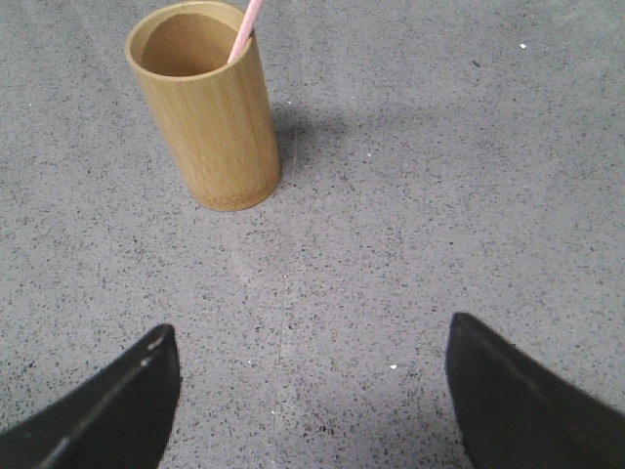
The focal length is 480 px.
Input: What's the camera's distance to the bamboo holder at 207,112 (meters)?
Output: Looks like 0.294 meters.
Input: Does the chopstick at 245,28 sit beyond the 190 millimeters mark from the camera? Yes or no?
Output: Yes
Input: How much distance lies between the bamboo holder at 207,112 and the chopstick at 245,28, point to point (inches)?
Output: Looks like 2.1 inches.
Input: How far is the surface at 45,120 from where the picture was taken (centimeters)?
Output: About 45.8 centimeters.
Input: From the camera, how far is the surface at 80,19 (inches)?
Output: Looks like 21.8 inches.
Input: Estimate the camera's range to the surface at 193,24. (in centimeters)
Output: I'd say 32.3 centimeters.
